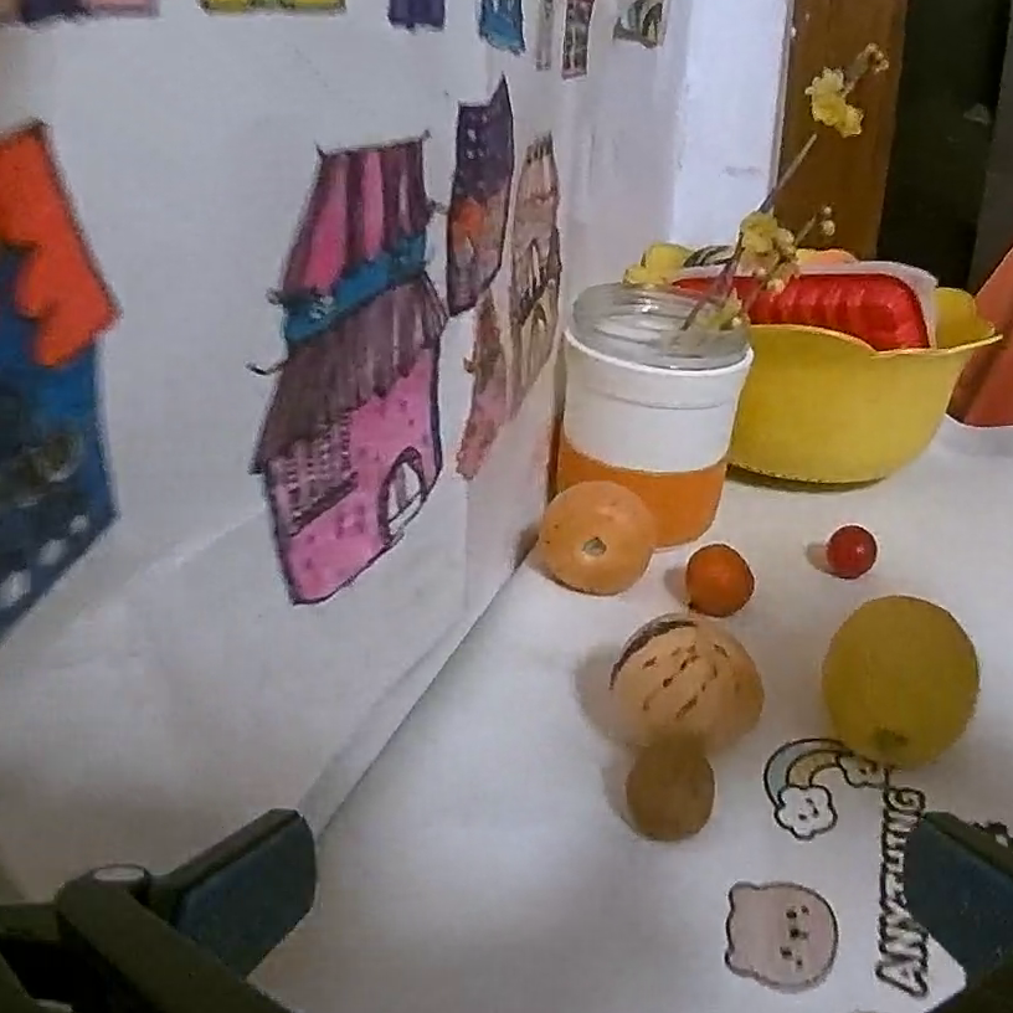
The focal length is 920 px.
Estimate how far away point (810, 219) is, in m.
0.59
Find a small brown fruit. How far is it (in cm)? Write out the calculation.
Location: (673, 788)
Edge pixels: (669, 738), (669, 842)
Span in the image = 842 - 738 = 104 px
Actual span ≈ 3.1 cm
Distance = focal length × actual span / span in the image = 920 × 3.1 / 104 = 27.4 cm
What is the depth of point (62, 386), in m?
0.13
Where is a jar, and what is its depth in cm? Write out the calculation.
Location: (656, 405)
Edge pixels: (563, 393), (731, 433)
Span in the image = √((731 - 563)² + (433 - 393)²) = 173 px
Actual span ≈ 7.6 cm
Distance = focal length × actual span / span in the image = 920 × 7.6 / 173 = 40.4 cm
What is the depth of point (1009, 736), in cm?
32.8
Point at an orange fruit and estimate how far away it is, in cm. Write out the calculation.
Location: (597, 539)
Edge pixels: (544, 515), (649, 560)
Span in the image = √((649 - 544)² + (560 - 515)²) = 114 px
Actual span ≈ 4.7 cm
Distance = focal length × actual span / span in the image = 920 × 4.7 / 114 = 37.9 cm
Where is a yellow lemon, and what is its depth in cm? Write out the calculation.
Location: (899, 678)
Edge pixels: (887, 765), (913, 597)
Span in the image = √((913 - 887)² + (765 - 597)²) = 170 px
Actual span ≈ 5.7 cm
Distance = focal length × actual span / span in the image = 920 × 5.7 / 170 = 30.8 cm
